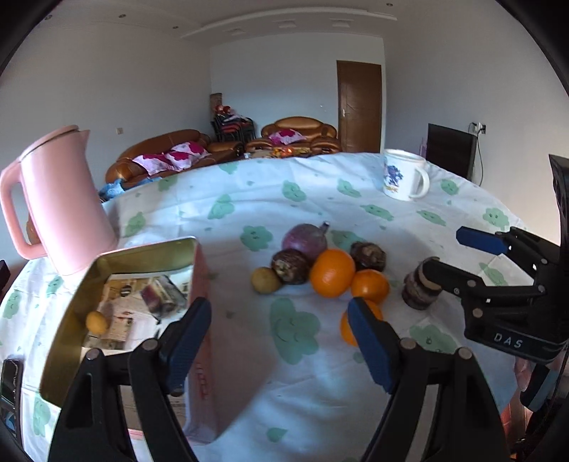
narrower than 5.2 centimeters, the round brown-yellow fruit at pixel [265, 281]?
yes
How far is the white mug at pixel [404, 169] from the round brown-yellow fruit at pixel [265, 281]? Round it.
~36 centimeters
